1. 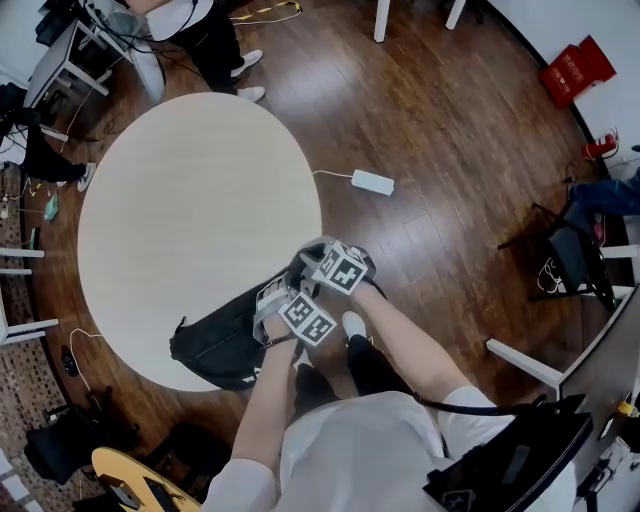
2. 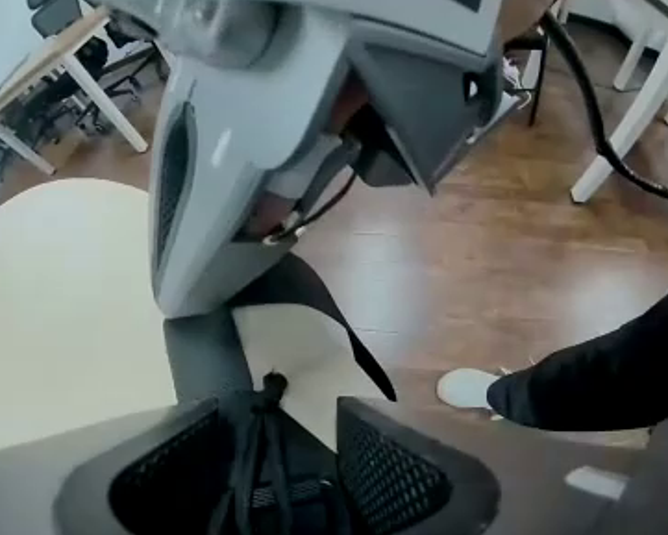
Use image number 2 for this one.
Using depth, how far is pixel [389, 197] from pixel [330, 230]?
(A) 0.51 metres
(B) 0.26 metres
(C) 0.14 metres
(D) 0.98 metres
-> (B)
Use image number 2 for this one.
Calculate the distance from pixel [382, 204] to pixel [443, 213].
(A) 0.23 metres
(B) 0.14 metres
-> (A)
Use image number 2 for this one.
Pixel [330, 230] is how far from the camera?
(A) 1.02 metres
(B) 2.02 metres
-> (A)
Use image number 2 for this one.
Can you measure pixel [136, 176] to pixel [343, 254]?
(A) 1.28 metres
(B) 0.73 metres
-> (A)
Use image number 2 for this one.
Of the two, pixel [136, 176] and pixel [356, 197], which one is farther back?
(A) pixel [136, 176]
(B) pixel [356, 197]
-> (A)
